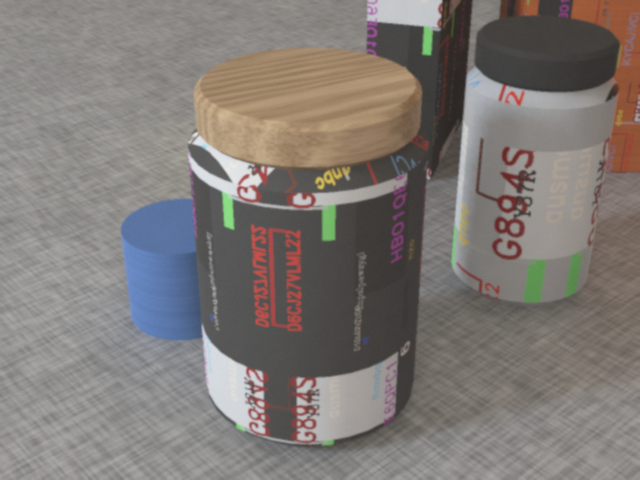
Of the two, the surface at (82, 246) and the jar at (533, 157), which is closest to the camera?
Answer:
The jar at (533, 157)
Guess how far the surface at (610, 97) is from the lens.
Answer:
About 14.0 inches
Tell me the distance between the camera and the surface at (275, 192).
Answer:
About 10.5 inches
